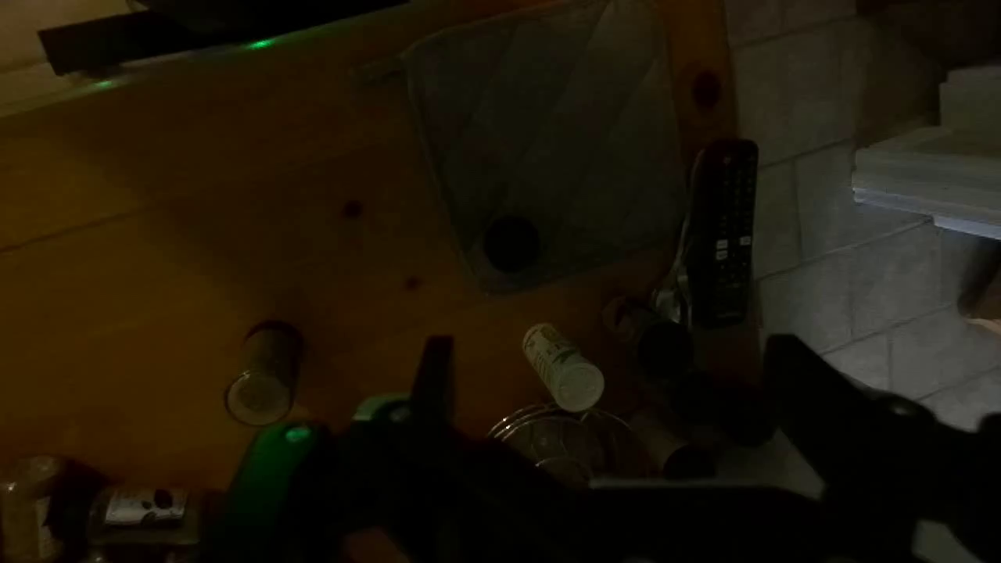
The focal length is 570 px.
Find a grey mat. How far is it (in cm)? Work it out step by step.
Location: (547, 149)
Endpoints: (432, 172), (675, 115)
Apparent size = sqrt((675 - 432)^2 + (172 - 115)^2) = 250 px
Actual size ≈ 21.1 cm
Distance from the camera = focal length * actual size / apparent size = 570 * 21.1 / 250 = 48.1 cm
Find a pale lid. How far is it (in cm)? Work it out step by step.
Location: (580, 388)
Endpoints: (551, 392), (604, 381)
Apparent size = sqrt((604 - 551)^2 + (392 - 381)^2) = 54 px
Actual size ≈ 4.2 cm
Distance from the camera = focal length * actual size / apparent size = 570 * 4.2 / 54 = 44.3 cm
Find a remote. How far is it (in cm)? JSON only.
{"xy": [724, 234], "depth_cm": 52.7}
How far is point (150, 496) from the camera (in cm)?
45.2
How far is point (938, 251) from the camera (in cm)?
185.7
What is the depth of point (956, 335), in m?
1.98
